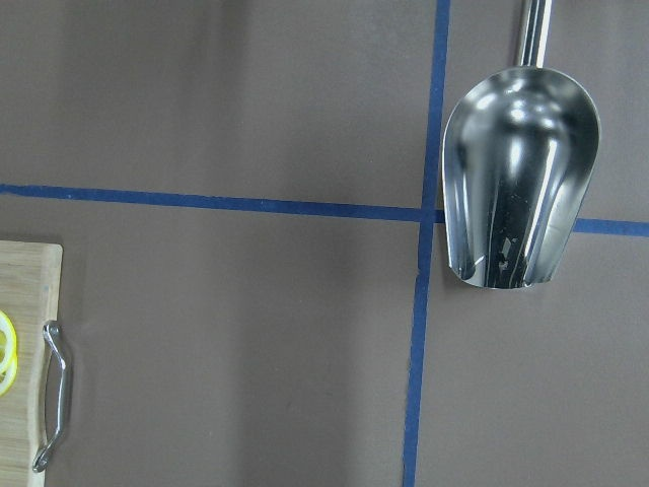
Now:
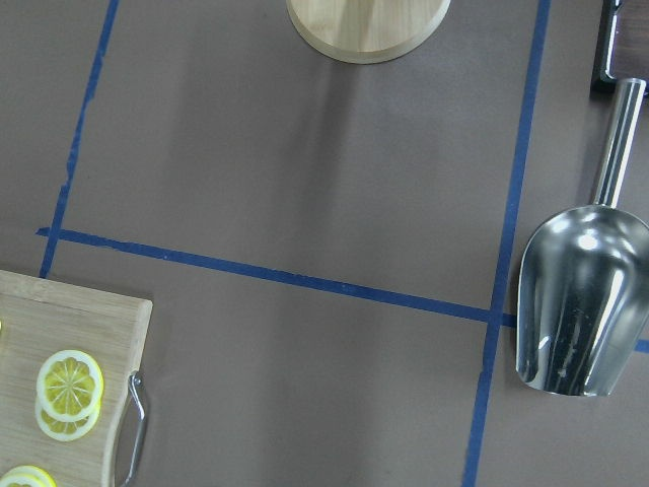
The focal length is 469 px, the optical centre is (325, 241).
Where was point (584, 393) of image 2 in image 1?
[525, 284]
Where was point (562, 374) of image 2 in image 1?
[502, 267]
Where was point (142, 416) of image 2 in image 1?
[63, 367]
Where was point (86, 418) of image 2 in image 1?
[3, 374]
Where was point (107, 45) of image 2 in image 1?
out of view
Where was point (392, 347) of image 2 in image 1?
[321, 262]
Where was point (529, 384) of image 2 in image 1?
[468, 281]
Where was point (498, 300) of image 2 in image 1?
[429, 196]
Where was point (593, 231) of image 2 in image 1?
[522, 103]
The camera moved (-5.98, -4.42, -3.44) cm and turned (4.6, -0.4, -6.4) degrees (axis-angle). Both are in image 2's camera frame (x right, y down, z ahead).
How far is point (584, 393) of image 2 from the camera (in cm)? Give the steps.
In image 1: (525, 284)
Lens distortion: small
Corrected for the turn = (525, 284) rotated by (-4.6, 0.4, 6.4) degrees = (523, 345)
Shift in x = 523 - 584 = -61 px
Pixels from centre = 523 - 325 = 198 px
Depth = (focal length * move right - pixels from centre * move ahead) / shift = (469 * (-5.98) - 198 * (-3.44)) / (-61) = (-2804.62 - (-681.12)) / (-61) = -2123.5 / (-61) = 34.8 cm
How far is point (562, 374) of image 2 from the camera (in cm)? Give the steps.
In image 1: (502, 267)
Lens distortion: small
Corrected for the turn = (502, 267) rotated by (-4.6, 0.4, 6.4) degrees = (501, 325)
Shift in x = 501 - 562 = -61 px
Pixels from centre = 501 - 325 = 176 px
Depth = (focal length * move right - pixels from centre * move ahead) / shift = (469 * (-5.98) - 176 * (-3.44)) / (-61) = (-2804.62 - (-605.44)) / (-61) = -2199.18 / (-61) = 36.1 cm
